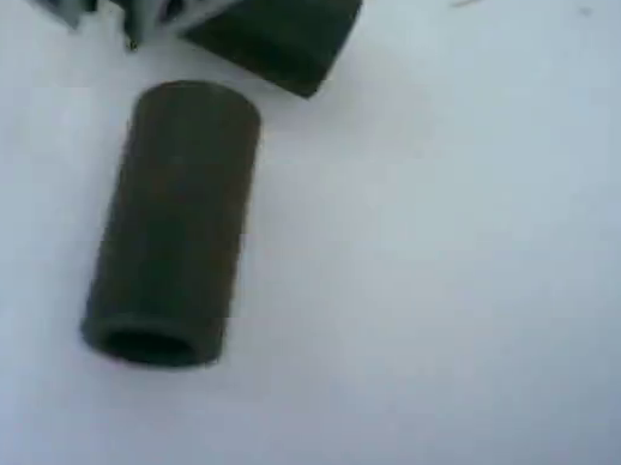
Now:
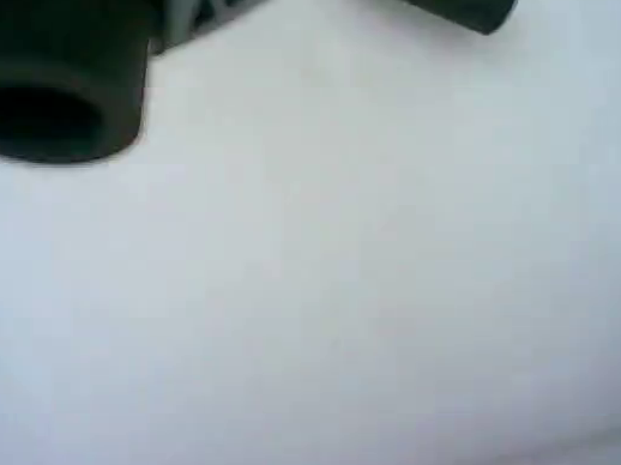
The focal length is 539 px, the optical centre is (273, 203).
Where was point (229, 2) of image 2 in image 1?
on the gripper
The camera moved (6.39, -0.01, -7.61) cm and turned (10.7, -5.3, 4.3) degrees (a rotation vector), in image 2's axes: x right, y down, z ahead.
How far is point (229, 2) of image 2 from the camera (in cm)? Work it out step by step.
Same point in image 1: it moves with the camera, so can't triangulate
Estimated depth ≈ 8.4 cm
